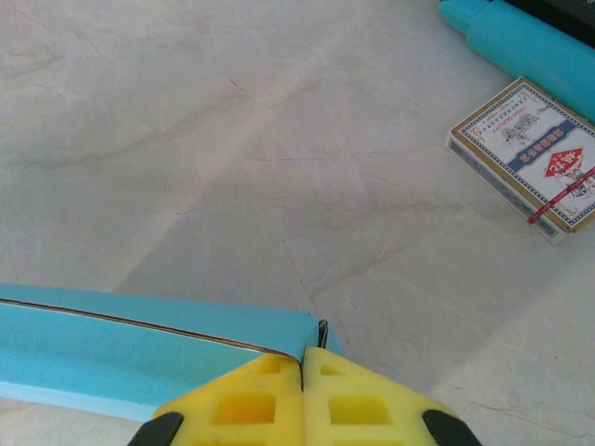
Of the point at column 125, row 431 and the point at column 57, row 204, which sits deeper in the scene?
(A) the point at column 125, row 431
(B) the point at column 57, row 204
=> (B) the point at column 57, row 204
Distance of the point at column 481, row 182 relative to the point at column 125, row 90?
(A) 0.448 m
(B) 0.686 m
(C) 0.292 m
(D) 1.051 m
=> (C) 0.292 m
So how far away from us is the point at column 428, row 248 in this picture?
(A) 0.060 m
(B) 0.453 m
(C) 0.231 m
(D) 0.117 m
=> (C) 0.231 m
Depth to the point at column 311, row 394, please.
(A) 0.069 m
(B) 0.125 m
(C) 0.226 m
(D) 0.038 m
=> (A) 0.069 m
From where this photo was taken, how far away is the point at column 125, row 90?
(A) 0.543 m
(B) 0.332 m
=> (B) 0.332 m
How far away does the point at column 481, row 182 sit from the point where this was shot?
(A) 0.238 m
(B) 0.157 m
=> (A) 0.238 m
